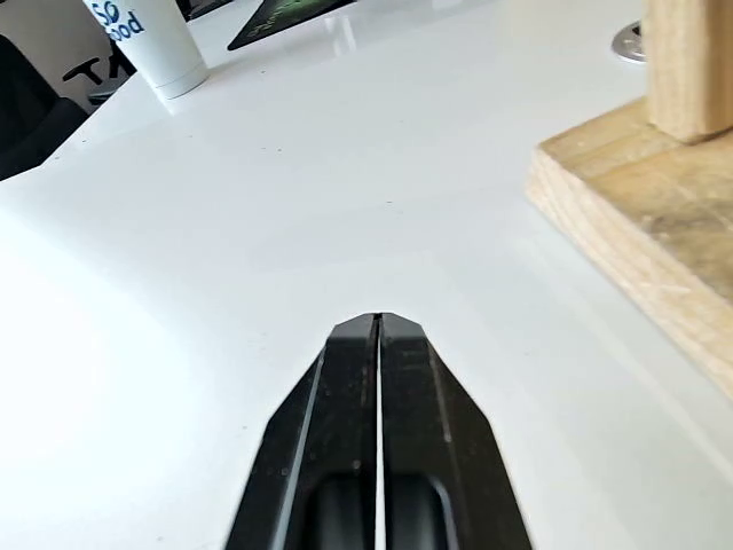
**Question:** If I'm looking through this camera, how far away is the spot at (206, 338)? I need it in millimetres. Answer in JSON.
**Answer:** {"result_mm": 152}

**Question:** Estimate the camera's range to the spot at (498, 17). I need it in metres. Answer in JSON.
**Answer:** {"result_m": 0.255}

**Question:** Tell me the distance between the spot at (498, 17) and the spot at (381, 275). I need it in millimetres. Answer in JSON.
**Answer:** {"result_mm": 244}

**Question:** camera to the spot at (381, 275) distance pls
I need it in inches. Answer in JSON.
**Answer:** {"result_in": 5.6}

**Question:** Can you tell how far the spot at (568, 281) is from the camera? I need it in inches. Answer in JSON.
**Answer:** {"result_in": 4.6}

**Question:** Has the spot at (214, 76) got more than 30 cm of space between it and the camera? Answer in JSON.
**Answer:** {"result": true}

